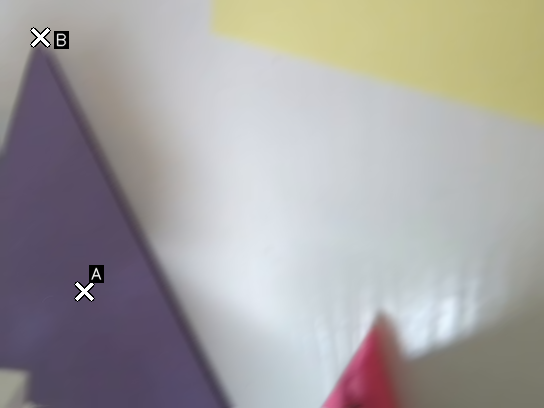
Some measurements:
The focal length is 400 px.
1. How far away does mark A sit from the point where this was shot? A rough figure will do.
17 centimetres
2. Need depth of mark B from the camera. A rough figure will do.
20 centimetres
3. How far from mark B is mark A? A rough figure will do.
11 centimetres
